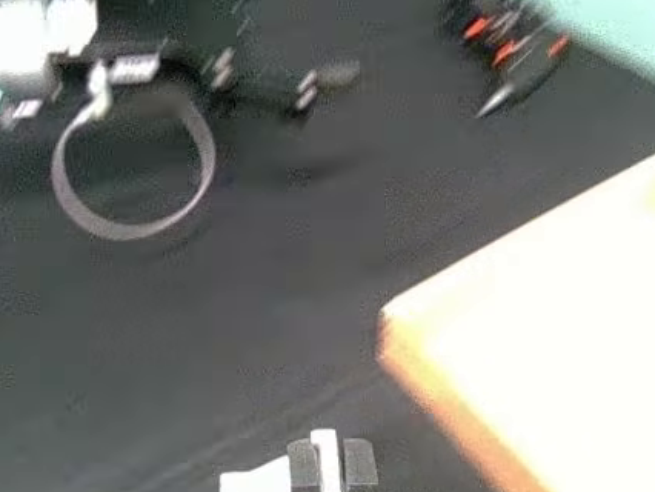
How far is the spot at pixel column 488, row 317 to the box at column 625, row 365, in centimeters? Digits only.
7
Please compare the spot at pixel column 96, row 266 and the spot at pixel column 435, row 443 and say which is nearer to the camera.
spot at pixel column 435, row 443
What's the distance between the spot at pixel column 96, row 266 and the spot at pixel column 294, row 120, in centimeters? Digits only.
14
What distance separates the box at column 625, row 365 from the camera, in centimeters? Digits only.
30
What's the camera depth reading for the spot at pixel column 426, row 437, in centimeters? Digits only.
28
